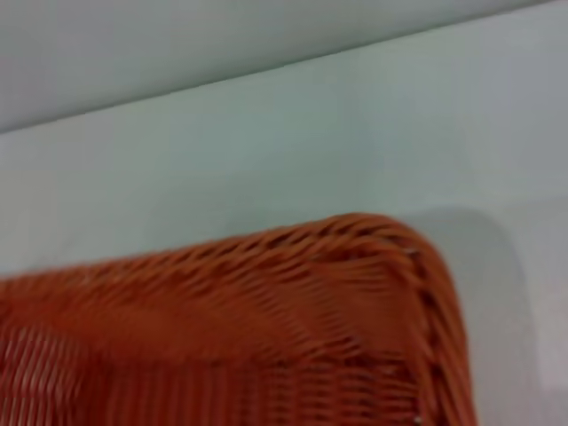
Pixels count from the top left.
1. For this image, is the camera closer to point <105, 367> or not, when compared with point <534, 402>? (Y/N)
N
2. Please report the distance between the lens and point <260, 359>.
12.8 inches
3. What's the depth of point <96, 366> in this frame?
14.5 inches
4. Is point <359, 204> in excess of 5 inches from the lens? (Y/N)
Y
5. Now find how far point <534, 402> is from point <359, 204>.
5.6 inches
